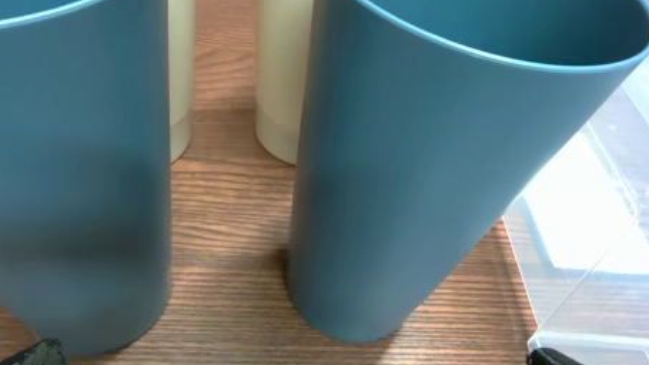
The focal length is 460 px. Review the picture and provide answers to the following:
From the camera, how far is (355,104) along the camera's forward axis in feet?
0.402

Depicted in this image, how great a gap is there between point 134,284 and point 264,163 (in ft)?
0.453

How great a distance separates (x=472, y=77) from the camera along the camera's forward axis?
10.0cm

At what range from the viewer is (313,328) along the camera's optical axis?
8.88 inches

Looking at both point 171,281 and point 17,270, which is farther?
point 171,281

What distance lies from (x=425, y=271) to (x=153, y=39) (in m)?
0.117

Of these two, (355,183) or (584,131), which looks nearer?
(355,183)

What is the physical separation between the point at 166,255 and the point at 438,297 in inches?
5.70

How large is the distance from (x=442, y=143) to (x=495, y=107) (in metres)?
0.016

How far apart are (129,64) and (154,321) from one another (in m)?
0.143

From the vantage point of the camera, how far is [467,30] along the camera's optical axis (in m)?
0.175

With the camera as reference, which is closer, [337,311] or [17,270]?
[17,270]

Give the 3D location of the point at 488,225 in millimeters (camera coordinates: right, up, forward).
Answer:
(53, -14, 152)

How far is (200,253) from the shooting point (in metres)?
0.242

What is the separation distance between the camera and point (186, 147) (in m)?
0.291

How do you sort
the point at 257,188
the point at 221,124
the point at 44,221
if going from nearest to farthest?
the point at 44,221, the point at 257,188, the point at 221,124

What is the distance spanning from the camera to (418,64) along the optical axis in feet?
0.339

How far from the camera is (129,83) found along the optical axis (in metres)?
0.111

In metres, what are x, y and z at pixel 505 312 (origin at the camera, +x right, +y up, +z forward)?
(0.097, -0.070, 0.251)

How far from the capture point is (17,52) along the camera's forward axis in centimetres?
8.5

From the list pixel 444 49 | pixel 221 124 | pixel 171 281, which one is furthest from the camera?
pixel 221 124

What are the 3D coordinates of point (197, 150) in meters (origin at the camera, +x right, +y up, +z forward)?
(-0.081, 0.020, 0.291)
